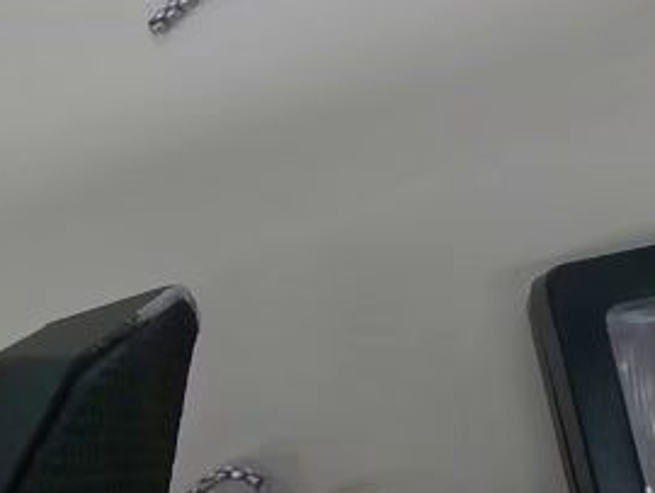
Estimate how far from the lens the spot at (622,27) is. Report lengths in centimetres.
About 14.1 cm.

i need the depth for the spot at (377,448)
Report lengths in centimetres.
I'd estimate 13.3 cm.

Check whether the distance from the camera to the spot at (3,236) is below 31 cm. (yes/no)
yes

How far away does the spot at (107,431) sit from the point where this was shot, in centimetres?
I'd estimate 7.9 cm.

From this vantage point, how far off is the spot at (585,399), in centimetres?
The camera is 11.7 cm from the spot at (585,399).

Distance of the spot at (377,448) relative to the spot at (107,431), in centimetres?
Just about 6.1 cm.

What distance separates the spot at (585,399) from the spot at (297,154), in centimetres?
My estimate is 5.5 cm.

